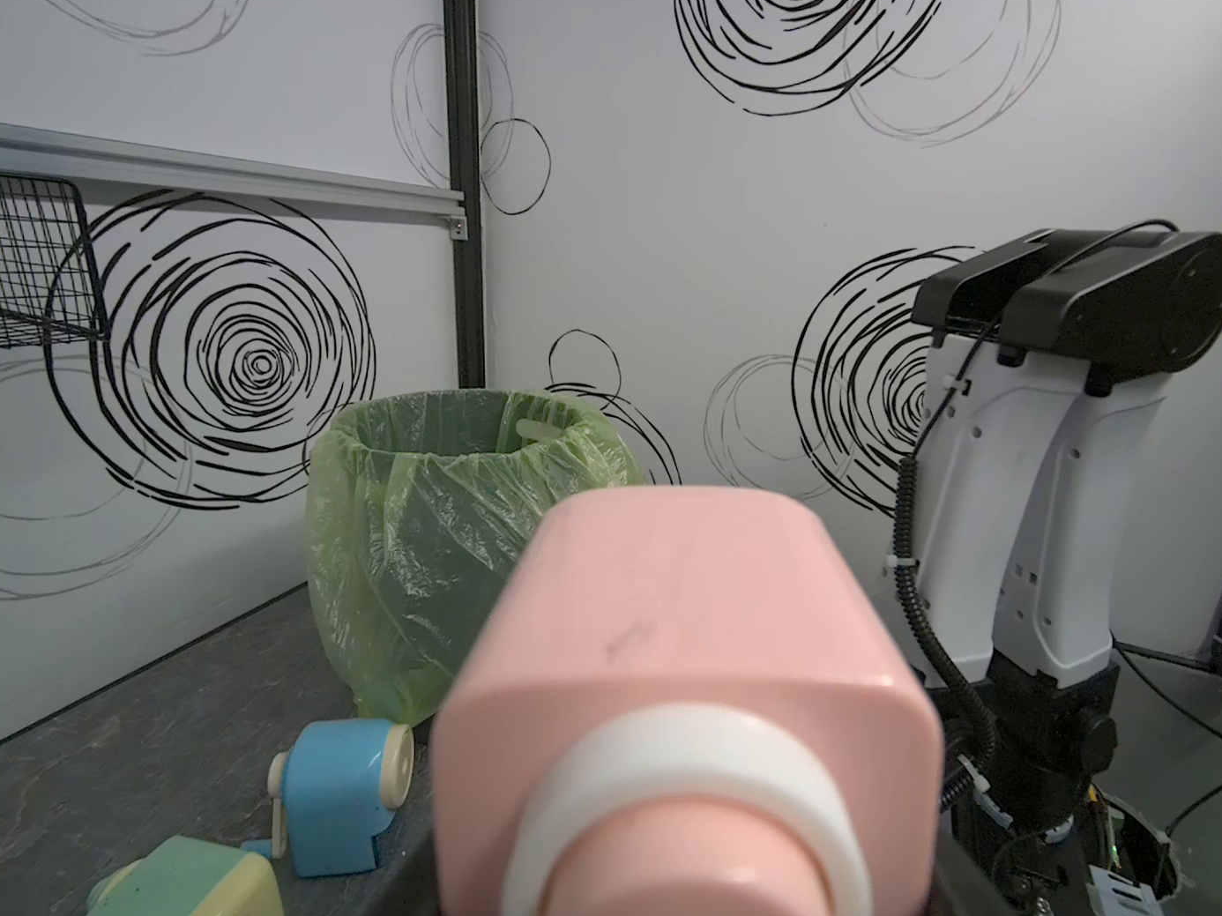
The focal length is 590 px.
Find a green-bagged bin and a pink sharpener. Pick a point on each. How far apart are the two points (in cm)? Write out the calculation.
Green-bagged bin: at (434, 472), depth ≈ 38.9 cm
Pink sharpener: at (687, 740), depth ≈ 6.1 cm
Gap in the image plane ≈ 16.3 cm
Depth gap = 38.9 − 6.1 = 32.8 cm
Distance = √(gap in the image plane² + depth gap²) = √(16.3² + 32.8²) = 36.6 cm
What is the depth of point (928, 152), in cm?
64.6
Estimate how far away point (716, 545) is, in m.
0.092
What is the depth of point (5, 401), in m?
0.466
